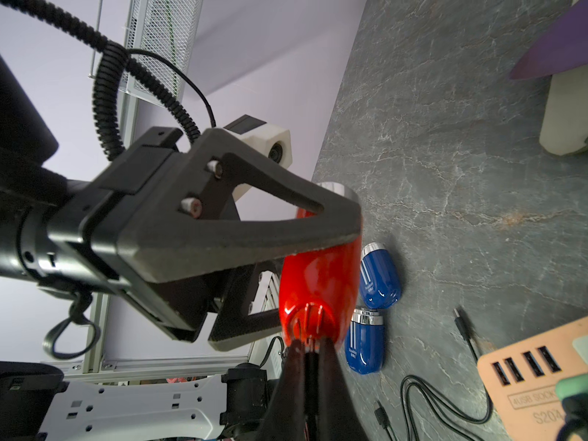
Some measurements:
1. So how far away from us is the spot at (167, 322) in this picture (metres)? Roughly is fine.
Around 0.12 metres.
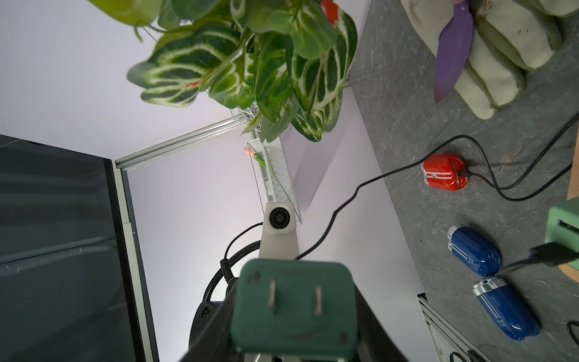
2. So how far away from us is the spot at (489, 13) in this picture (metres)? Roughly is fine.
Around 0.21 metres.
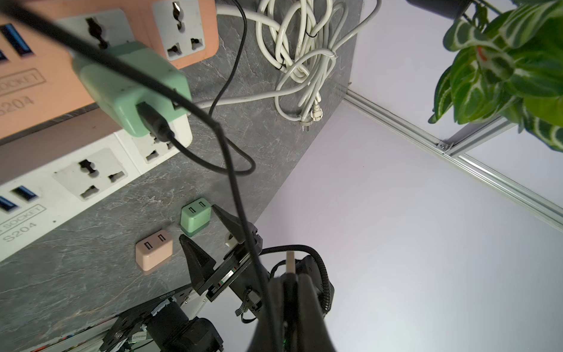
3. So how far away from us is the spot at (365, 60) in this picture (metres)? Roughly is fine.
Around 0.58 metres.
